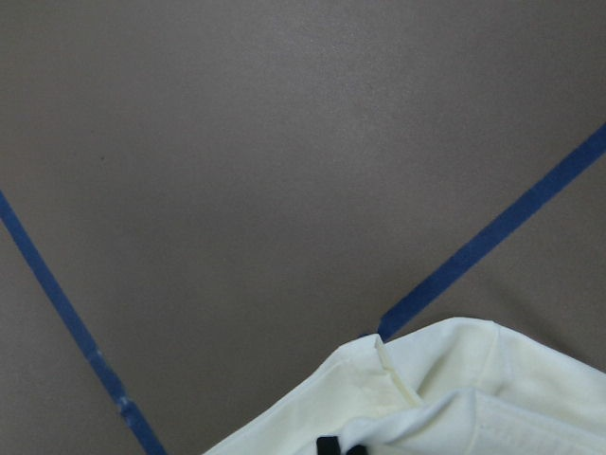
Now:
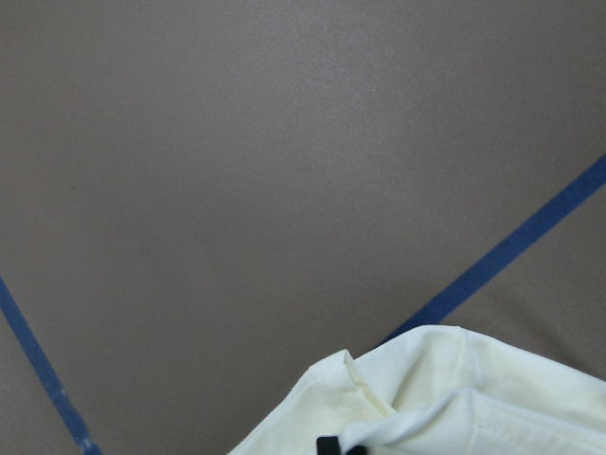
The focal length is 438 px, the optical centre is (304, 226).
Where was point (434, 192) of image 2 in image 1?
[456, 151]
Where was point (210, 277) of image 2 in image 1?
[238, 239]
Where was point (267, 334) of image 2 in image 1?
[295, 292]
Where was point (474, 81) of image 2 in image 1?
[494, 41]
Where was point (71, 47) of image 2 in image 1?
[96, 24]
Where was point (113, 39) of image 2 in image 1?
[136, 14]
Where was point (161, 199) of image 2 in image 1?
[188, 167]
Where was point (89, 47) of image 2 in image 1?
[113, 23]
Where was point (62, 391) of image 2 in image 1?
[99, 353]
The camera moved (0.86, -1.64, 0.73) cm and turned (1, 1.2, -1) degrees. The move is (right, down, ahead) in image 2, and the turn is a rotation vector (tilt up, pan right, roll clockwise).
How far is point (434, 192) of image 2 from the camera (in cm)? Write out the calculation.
Match in image 1: (456, 151)
Lens distortion: small
Corrected for the turn = (456, 151) rotated by (-1, -1.2, 1) degrees = (447, 162)
Shift in y = 162 - 192 = -30 px
Pixels from centre = 162 - 226 = -64 px
Depth = (focal length × move down - pixels from centre × move ahead) / shift = (438 × (-1.64) - (-64) × 0.73) / (-30) = (-718.32 - (-46.72)) / (-30) = -671.6 / (-30) = 22.4 cm
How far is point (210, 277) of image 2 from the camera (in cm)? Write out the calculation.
Match in image 1: (238, 239)
Lens distortion: small
Corrected for the turn = (238, 239) rotated by (-1, -1.2, 1) degrees = (228, 245)
Shift in y = 245 - 277 = -32 px
Pixels from centre = 245 - 226 = 19 px
Depth = (focal length × move down - pixels from centre × move ahead) / shift = (438 × (-1.64) - 19 × 0.73) / (-32) = (-718.32 - 13.87) / (-32) = -732.19 / (-32) = 22.9 cm
